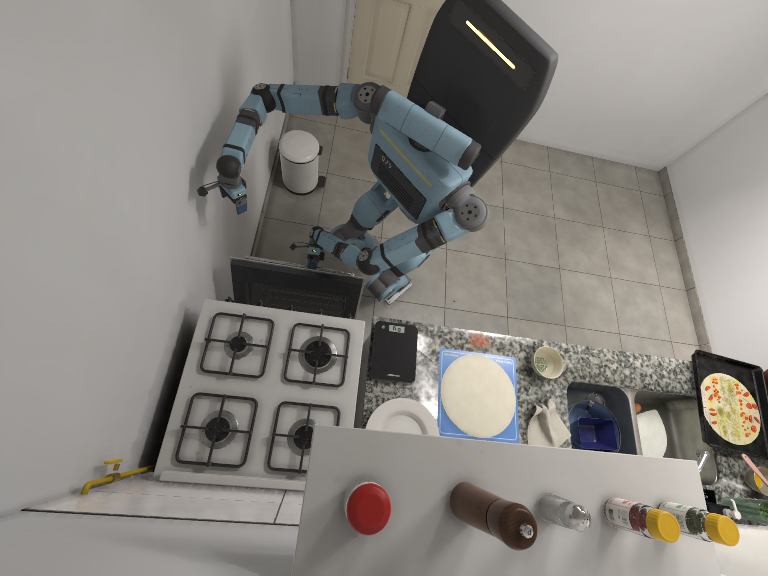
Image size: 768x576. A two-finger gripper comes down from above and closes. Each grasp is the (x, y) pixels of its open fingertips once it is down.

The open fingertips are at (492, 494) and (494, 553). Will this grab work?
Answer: No

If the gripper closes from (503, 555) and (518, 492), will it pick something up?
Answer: Yes

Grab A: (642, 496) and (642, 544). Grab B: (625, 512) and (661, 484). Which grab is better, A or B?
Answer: A

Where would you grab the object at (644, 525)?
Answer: [[647, 497], [648, 545]]

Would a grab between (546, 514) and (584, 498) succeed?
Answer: Yes

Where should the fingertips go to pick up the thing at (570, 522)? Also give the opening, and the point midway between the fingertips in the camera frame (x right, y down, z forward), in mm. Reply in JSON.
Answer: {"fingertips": [[566, 535], [570, 494]], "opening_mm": 54, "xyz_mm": [272, 334, 536]}

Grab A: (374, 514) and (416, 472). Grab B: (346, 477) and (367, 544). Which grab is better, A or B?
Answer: B

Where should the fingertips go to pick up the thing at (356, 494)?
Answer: [[343, 528], [388, 483]]

